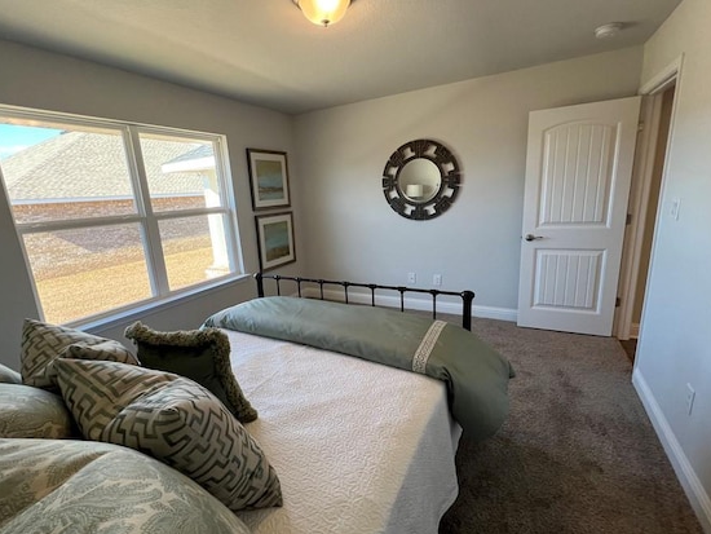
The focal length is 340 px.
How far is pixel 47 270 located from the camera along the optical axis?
212 centimetres

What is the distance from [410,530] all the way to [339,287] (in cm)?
357

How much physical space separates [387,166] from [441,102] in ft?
2.54

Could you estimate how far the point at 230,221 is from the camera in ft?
11.1

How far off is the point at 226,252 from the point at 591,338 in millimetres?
3418

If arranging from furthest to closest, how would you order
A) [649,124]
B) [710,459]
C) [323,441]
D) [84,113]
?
[649,124] > [84,113] > [710,459] > [323,441]

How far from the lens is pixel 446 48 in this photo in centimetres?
241

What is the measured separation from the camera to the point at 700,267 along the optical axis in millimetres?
1603

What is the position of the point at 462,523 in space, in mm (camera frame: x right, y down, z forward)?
(435, 1052, 1419)

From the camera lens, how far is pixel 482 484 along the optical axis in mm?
1603

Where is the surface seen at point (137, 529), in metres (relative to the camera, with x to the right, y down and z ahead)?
(-0.31, 0.37, 0.47)

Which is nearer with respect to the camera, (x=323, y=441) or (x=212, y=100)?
(x=323, y=441)

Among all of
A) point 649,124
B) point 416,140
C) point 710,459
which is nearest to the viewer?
point 710,459

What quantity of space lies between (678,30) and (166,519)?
3090 mm

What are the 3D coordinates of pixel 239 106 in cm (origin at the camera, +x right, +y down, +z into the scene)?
(-114, -157, 332)

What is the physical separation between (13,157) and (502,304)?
396 centimetres

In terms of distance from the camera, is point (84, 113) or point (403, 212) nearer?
point (84, 113)

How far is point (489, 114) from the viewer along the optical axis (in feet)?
10.4

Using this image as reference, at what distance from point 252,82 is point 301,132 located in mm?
1255

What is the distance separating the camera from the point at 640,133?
8.76 ft

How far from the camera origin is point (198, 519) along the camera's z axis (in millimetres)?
540

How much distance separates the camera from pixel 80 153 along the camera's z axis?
89.5 inches
